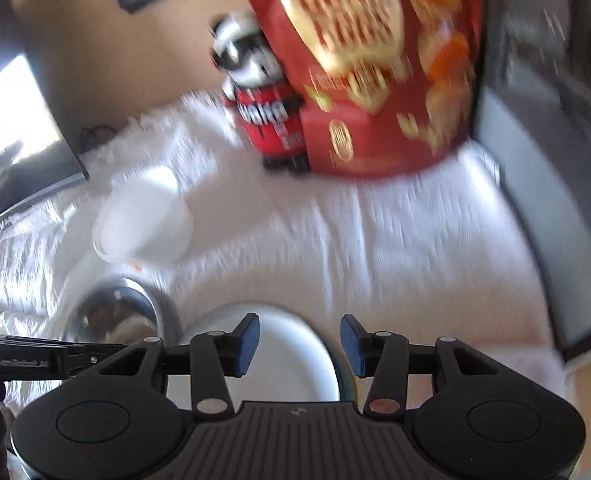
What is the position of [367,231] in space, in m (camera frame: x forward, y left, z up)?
(0.344, -0.086, 0.011)

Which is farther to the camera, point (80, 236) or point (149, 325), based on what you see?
point (80, 236)

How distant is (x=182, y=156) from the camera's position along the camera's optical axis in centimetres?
44.5

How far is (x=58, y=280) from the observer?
0.36m

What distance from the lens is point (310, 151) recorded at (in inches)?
15.02

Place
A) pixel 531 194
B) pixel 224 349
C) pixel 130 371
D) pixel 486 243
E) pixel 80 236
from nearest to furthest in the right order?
pixel 130 371, pixel 224 349, pixel 531 194, pixel 486 243, pixel 80 236

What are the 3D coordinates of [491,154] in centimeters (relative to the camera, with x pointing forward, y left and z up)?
(32.6, -26.9, 12.0)

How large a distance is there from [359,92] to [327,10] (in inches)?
3.75

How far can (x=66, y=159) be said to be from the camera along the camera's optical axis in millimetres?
381

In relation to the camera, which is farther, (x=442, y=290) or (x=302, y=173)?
(x=302, y=173)

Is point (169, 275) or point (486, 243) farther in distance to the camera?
point (169, 275)

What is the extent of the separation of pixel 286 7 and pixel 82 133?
0.54m

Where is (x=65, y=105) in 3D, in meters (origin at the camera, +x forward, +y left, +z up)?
(0.430, 0.491, 0.293)

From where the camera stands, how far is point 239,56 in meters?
0.27

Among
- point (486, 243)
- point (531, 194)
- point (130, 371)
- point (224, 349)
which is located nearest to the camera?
point (130, 371)

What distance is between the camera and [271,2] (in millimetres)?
212

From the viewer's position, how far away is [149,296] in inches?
10.76

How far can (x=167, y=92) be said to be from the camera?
0.43m

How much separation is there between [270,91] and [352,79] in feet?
0.32

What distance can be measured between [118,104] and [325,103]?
0.41 m

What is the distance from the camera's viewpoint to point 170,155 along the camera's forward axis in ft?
1.48

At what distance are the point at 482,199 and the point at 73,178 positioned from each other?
25.74 inches

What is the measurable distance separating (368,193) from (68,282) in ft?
1.58
